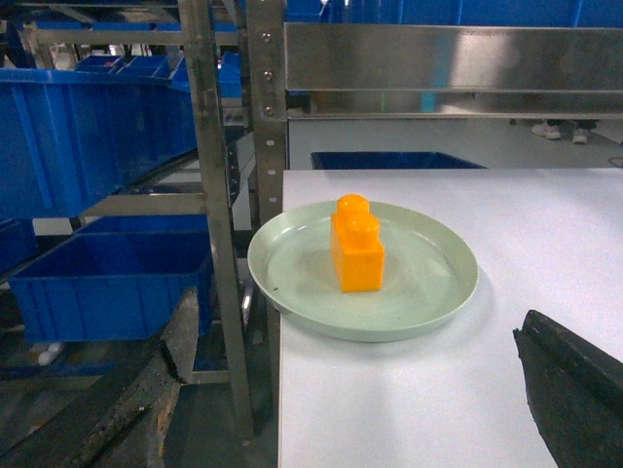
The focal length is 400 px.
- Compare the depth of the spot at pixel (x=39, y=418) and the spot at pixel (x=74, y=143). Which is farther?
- the spot at pixel (x=39, y=418)
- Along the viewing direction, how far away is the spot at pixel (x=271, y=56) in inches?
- around 20.8 inches
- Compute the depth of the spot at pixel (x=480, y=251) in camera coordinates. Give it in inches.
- around 14.9 inches
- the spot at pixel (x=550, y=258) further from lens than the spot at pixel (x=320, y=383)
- yes
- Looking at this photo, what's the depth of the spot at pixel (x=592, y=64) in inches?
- around 17.9 inches
